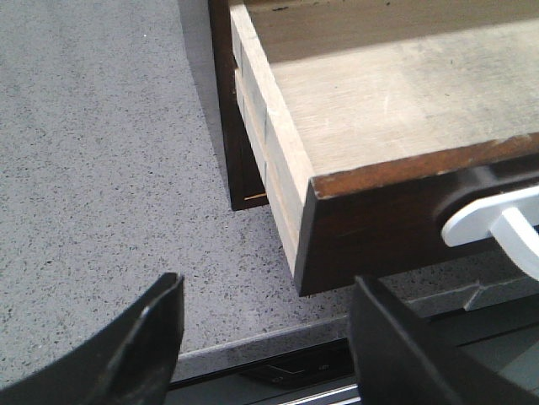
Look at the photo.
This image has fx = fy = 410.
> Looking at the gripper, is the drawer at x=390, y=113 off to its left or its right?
Right.
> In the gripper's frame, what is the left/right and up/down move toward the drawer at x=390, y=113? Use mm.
Right 79mm / up 22mm.
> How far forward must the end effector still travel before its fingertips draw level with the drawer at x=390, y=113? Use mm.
165mm.
